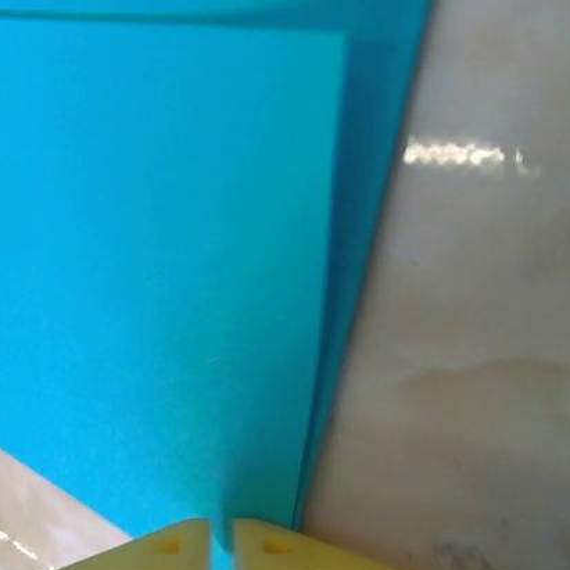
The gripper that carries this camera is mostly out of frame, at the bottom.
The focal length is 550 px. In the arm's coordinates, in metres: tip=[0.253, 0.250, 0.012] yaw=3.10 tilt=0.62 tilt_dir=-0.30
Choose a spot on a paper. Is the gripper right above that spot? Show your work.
Paper: pixel (139, 278)
Spot straight below the gripper: (234, 534)
Gap right in the picture ~ -0.018 m
Gap up in the picture ~ 0.044 m
Picture right, in the arm's axes = (cos(yaw), sin(yaw)) = (cos(3.10), sin(3.10)) = (-0.999, 0.042)
Picture up, in the arm's axes = (-sin(yaw), cos(yaw)) = (-0.042, -0.999)
Move = gap right * picture right + gap up * picture up = -0.018 * (-0.999, 0.042) + 0.044 * (-0.042, -0.999) = (0.016, -0.045) m
Target = tip + move = (0.253, 0.250) + (0.016, -0.045) = (0.269, 0.205) m
Length of the move = sqrt(0.016**2 + (-0.045)**2) = 0.048 m
Lined up (within 0.02 m)? 0.048 >= 0.02, so no
